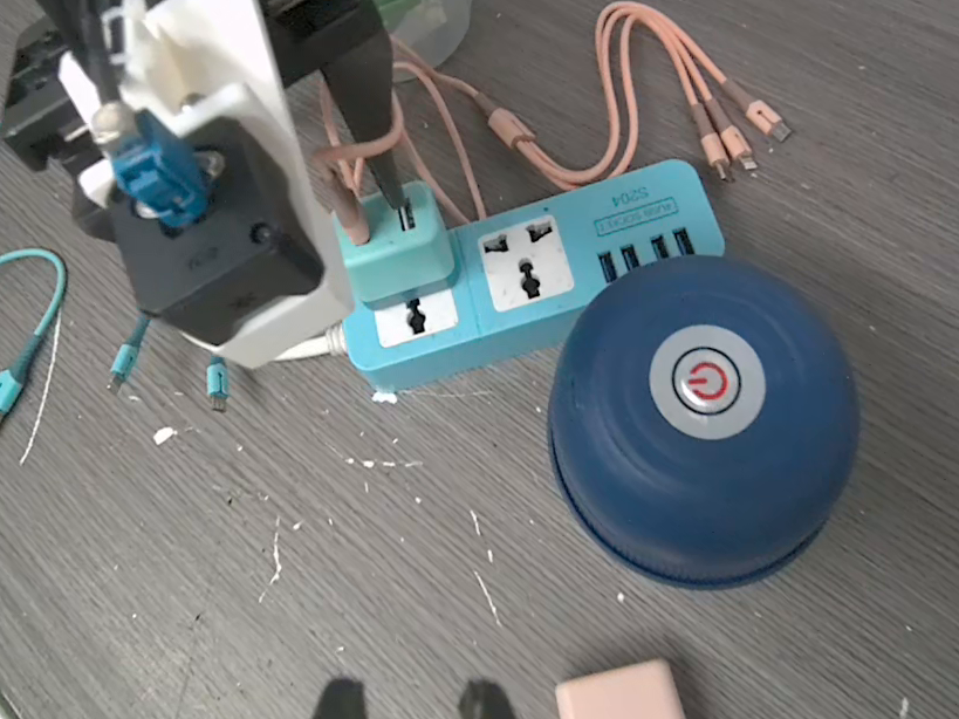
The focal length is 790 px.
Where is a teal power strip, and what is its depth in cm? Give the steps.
Position in the image: (542, 255)
Opposite edges: (345, 338), (715, 218)
Size in the image = sqrt((715 - 345)^2 + (338 - 218)^2) = 389 px
True size ≈ 15.5 cm
Distance from the camera = focal length * true size / size in the image = 790 * 15.5 / 389 = 31.5 cm
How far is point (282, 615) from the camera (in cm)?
32.3
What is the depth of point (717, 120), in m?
0.36
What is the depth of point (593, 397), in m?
0.22
